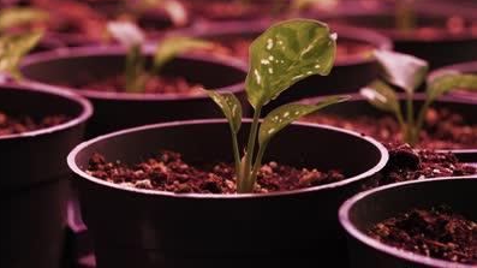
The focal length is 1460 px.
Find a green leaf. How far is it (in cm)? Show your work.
Location: (287, 58)
Edge pixels: (246, 88), (328, 29)
Span in pixels = √((328 − 246)² + (88 − 29)²) = 101 px
Real span ≈ 3.7 cm
Distance from the camera = focal length × real span ÷ span in pixels = 1460 × 3.7 ÷ 101 = 53.5 cm
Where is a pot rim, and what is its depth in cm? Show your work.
Location: (214, 195)
Edge pixels: (67, 161), (385, 164)
Span in pixels = √((385 − 67)² + (164 − 161)²) = 318 px
Real span ≈ 11.9 cm
Distance from the camera = focal length × real span ÷ span in pixels = 1460 × 11.9 ÷ 318 = 54.6 cm
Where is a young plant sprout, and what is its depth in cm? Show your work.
Location: (270, 81)
Edge pixels: (237, 191), (311, 21)
Span in pixels = √((311 − 237)² + (191 − 21)²) = 185 px
Real span ≈ 6.8 cm
Distance from the camera = focal length × real span ÷ span in pixels = 1460 × 6.8 ÷ 185 = 53.7 cm
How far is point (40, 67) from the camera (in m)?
0.802
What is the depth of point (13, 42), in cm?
67.5
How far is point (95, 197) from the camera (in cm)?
53.4
